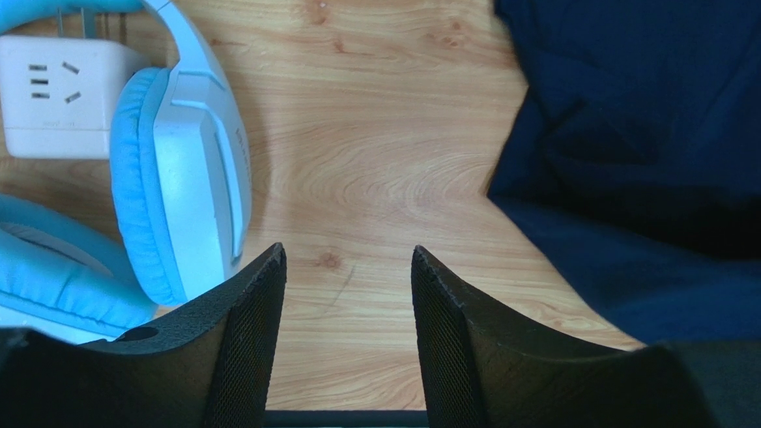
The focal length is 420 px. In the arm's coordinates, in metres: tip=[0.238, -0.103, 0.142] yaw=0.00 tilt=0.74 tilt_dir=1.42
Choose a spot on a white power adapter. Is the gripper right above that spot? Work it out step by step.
White power adapter: pixel (55, 93)
Going straight down, the gripper lands at: (322, 197)
Offset right in the picture: about -0.131 m
Offset up in the picture: about 0.060 m
Picture right, in the arm's axes = (cos(yaw), sin(yaw)) = (cos(0.00), sin(0.00)) = (1.000, 0.000)
Picture up, in the arm's axes = (-sin(yaw), cos(yaw)) = (0.000, 1.000)
Move = offset right * picture right + offset up * picture up = -0.131 * (1.000, 0.000) + 0.060 * (0.000, 1.000) = (-0.131, 0.060) m
Goal = tip + move = (0.238, -0.103) + (-0.131, 0.060) = (0.107, -0.043) m
Length of the move = sqrt((-0.131)^2 + 0.060^2) = 0.144 m
Lined up (within 0.02 m)? 0.144 >= 0.02, so no
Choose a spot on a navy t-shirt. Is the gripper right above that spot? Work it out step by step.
Navy t-shirt: pixel (642, 137)
Going straight down, the gripper lands at: (322, 197)
Offset right in the picture: about 0.231 m
Offset up in the picture: about 0.042 m
Picture right, in the arm's axes = (cos(yaw), sin(yaw)) = (cos(0.00), sin(0.00)) = (1.000, 0.000)
Picture up, in the arm's axes = (-sin(yaw), cos(yaw)) = (0.000, 1.000)
Move = offset right * picture right + offset up * picture up = 0.231 * (1.000, 0.000) + 0.042 * (0.000, 1.000) = (0.231, 0.042) m
Goal = tip + move = (0.238, -0.103) + (0.231, 0.042) = (0.469, -0.061) m
Length of the move = sqrt(0.231^2 + 0.042^2) = 0.235 m
Lined up (within 0.02 m)? 0.235 >= 0.02, so no
